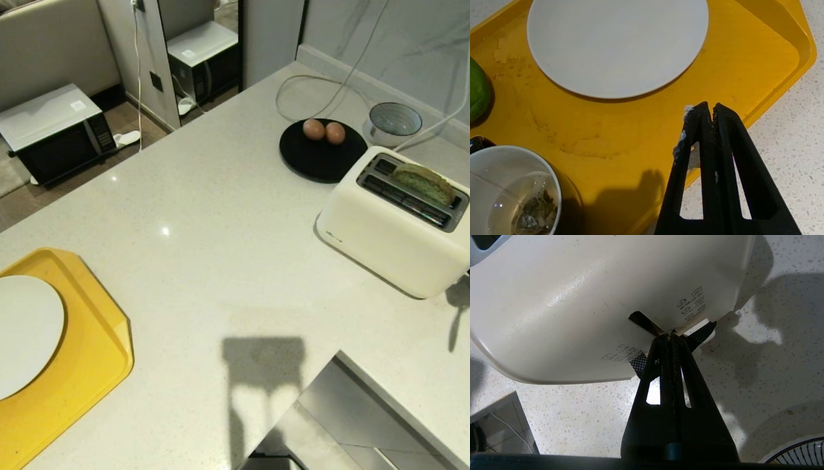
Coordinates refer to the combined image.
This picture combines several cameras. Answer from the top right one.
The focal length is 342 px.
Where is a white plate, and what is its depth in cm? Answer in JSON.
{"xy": [616, 22], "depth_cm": 39.1}
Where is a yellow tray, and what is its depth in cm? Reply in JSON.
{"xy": [762, 43], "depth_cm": 39.6}
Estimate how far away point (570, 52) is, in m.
0.373
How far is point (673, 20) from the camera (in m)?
0.392
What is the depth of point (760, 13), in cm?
40.4
